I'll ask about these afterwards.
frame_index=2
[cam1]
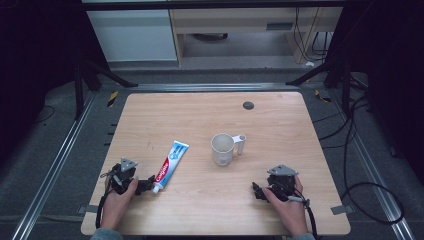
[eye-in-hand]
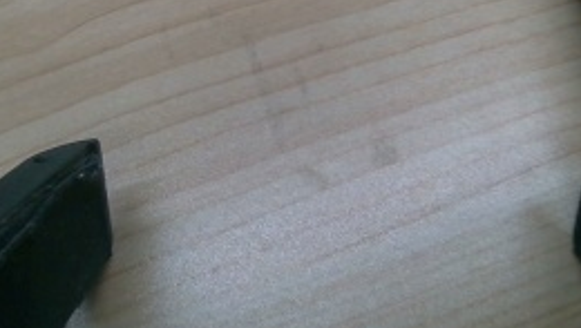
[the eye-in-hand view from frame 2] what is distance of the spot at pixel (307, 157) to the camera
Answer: around 10.6 centimetres
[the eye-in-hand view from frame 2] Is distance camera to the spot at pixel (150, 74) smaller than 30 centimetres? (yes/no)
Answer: yes
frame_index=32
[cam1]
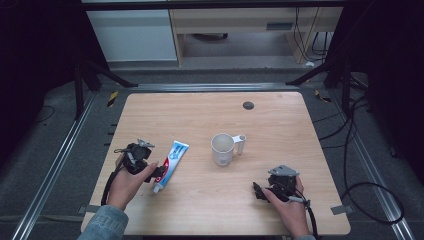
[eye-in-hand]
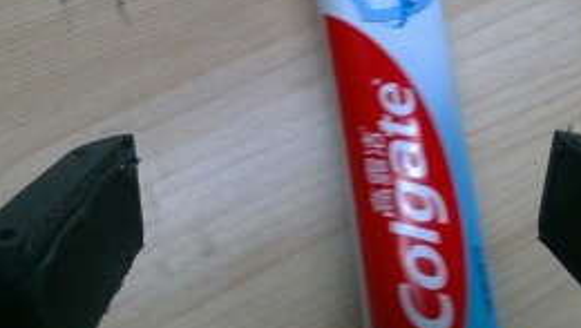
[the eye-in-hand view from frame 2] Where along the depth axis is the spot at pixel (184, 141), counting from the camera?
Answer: around 10.9 centimetres
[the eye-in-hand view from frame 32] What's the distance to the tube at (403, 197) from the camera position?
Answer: around 14.0 centimetres
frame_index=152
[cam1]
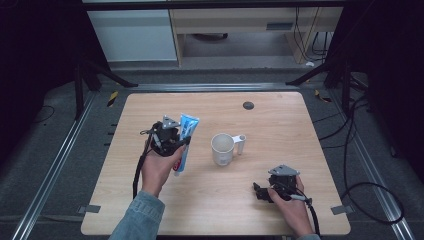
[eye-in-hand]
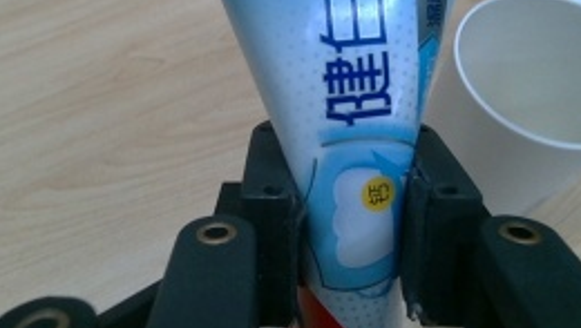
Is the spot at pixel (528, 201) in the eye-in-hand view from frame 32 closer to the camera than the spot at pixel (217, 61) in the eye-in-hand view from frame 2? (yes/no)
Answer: no
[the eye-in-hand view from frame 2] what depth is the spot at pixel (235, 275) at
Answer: around 9.7 centimetres
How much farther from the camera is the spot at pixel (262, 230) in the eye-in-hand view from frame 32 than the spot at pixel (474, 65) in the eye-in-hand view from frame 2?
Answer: 5.8 centimetres
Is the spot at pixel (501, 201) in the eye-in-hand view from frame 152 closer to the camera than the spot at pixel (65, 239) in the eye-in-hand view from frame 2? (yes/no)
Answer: no
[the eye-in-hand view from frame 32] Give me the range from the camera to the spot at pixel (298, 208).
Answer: around 17.3 centimetres
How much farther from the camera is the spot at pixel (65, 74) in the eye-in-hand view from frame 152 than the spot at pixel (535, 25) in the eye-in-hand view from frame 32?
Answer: 11.0 centimetres
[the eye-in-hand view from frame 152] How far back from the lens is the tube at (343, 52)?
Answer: around 7.9 centimetres
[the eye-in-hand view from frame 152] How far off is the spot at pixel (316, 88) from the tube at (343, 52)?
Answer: around 0.7 centimetres
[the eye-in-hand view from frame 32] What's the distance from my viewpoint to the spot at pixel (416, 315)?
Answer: around 13.9 centimetres
